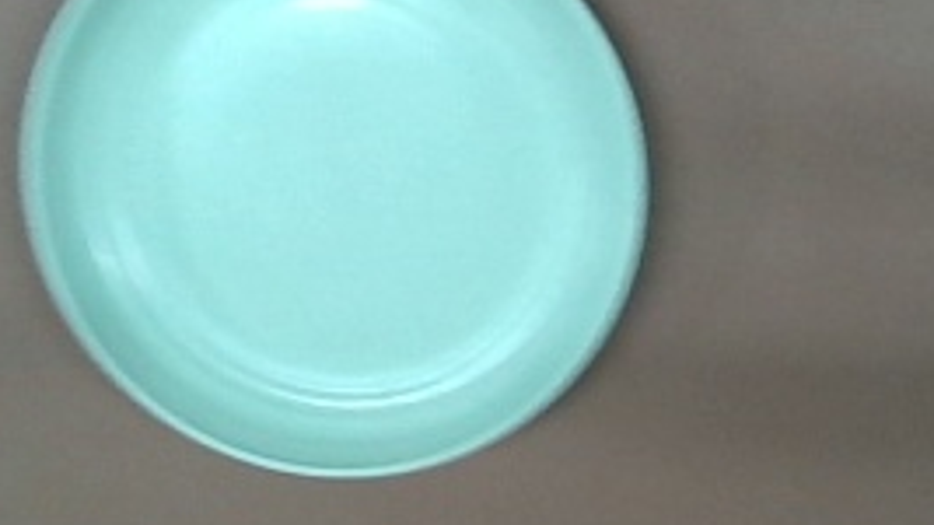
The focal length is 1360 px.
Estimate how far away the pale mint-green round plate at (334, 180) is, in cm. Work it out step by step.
Real size ≈ 20.1 cm
Opposite edges: (22, 173), (645, 173)
Size in the image = 645 - 22 = 623 px
Distance = focal length * real size / size in the image = 1360 * 20.1 / 623 = 43.9 cm
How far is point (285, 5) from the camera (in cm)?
44.7
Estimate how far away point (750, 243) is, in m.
0.468
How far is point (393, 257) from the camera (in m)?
0.466
